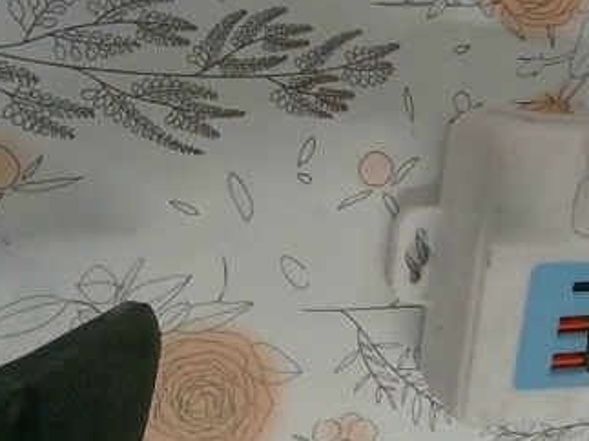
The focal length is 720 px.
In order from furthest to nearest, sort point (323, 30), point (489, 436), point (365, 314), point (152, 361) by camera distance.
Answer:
point (489, 436) > point (365, 314) > point (323, 30) > point (152, 361)

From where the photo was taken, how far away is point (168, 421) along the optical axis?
19.1 cm

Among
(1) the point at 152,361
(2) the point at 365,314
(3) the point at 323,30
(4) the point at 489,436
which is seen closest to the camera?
(1) the point at 152,361

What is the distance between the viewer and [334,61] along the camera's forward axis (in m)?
0.174

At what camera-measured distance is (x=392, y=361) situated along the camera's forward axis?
200 millimetres

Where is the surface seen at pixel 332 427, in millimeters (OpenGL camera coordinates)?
(11, -59, -202)

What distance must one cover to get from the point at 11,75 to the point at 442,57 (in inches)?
3.96

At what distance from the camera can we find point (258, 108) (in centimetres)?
17.3

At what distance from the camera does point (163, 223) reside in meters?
0.177

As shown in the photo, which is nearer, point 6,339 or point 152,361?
point 152,361

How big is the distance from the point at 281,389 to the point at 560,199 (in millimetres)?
89

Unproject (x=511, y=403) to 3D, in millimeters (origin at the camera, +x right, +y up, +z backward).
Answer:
(55, -46, -176)

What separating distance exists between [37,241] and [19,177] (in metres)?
0.015

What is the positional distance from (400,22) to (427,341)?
0.084 m

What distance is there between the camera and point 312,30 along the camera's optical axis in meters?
0.171

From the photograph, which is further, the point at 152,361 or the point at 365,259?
the point at 365,259

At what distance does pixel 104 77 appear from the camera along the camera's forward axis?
165mm

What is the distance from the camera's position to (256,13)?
16.7 centimetres

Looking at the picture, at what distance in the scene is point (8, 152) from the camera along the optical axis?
0.542 feet

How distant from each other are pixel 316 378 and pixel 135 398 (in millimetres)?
69

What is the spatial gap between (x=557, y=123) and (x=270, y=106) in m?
0.068

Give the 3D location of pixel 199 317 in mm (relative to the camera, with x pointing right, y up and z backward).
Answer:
(-24, -25, -185)

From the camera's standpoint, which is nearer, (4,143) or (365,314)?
(4,143)
